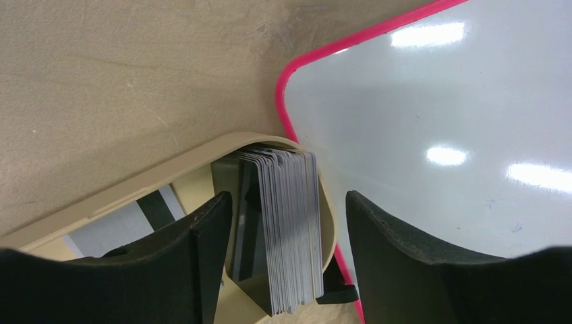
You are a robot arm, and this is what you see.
Estimate the distance from the camera to the spot at x=40, y=14.
Answer:
From where the picture was taken, the spot at x=40, y=14 is about 13.2 centimetres away.
The spot at x=410, y=83 or the spot at x=162, y=285, farther from camera?
Answer:
Between the spot at x=410, y=83 and the spot at x=162, y=285, the more distant from the lens is the spot at x=410, y=83.
Now find how far the spot at x=162, y=285 is from the spot at x=346, y=88.
Answer:
As the crow flies, the spot at x=346, y=88 to the spot at x=162, y=285 is 13.4 centimetres.
does the camera sit more than 30 centimetres from the spot at x=297, y=69
Answer:
nope
Of the spot at x=387, y=291 and the spot at x=504, y=231, which lies nearer to the camera?
Answer:
Between the spot at x=387, y=291 and the spot at x=504, y=231, the one that comes first in depth is the spot at x=387, y=291.
In this picture, how far from the camera is the spot at x=346, y=88?
Answer:
The spot at x=346, y=88 lies at roughly 16.3 centimetres from the camera.
